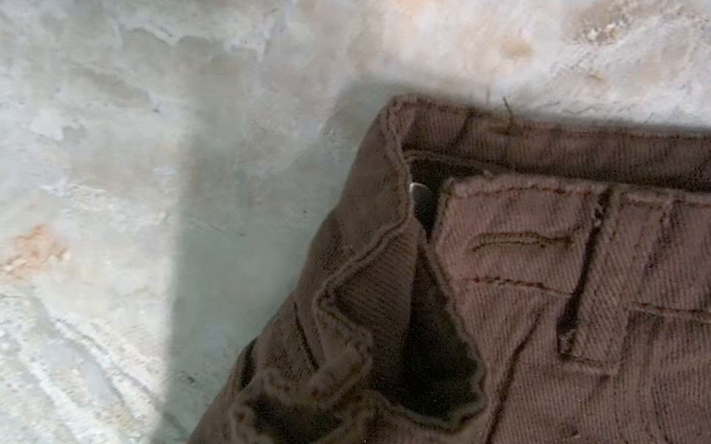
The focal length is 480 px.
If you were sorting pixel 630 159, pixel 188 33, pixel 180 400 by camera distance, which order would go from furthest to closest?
pixel 180 400 > pixel 188 33 > pixel 630 159

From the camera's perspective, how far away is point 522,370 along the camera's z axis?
0.534 ft

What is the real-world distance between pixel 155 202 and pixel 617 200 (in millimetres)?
164

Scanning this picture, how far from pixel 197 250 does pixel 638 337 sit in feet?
0.509

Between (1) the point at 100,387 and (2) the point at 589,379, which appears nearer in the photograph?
(2) the point at 589,379

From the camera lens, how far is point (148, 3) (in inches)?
6.70

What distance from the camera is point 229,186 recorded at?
7.17 inches

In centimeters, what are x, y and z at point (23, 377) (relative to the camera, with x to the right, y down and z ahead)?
(-17.2, 7.5, 23.5)

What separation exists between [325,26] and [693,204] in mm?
120

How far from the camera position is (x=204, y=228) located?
0.189 meters

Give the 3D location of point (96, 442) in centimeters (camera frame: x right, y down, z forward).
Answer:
(-13.1, 10.4, 23.5)

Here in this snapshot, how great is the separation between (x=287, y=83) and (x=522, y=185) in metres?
0.084

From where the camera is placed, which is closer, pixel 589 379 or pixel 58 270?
pixel 589 379

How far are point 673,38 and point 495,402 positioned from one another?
0.115 metres

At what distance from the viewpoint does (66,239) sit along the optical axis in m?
0.207

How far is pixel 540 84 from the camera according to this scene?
0.151 meters

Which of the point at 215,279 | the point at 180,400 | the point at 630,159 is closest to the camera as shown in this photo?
the point at 630,159

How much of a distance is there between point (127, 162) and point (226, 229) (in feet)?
0.165

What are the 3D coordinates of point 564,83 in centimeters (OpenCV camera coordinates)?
(6.2, -3.9, 14.9)

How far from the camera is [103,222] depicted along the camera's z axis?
0.200 m

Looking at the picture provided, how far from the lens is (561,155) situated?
0.490 feet

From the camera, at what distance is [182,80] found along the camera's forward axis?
17.5 cm

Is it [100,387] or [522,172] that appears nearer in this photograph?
[522,172]
